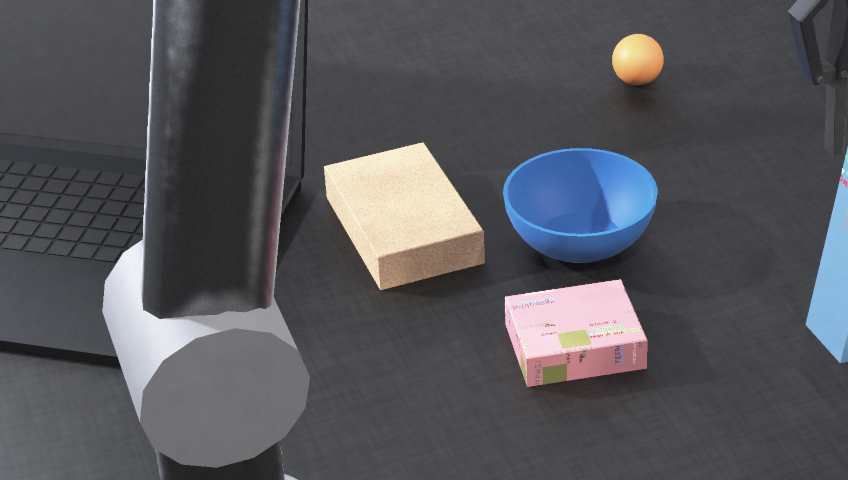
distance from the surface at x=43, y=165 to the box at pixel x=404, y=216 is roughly 0.31 m
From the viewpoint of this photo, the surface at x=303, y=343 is 1.39 m away.
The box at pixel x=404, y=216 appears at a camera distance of 1.45 m.
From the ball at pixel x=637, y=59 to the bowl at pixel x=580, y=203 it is 0.18 m.
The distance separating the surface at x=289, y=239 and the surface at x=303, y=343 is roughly 0.13 m.
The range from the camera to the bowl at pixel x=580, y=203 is 1.49 m.
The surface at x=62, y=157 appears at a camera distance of 1.57 m.
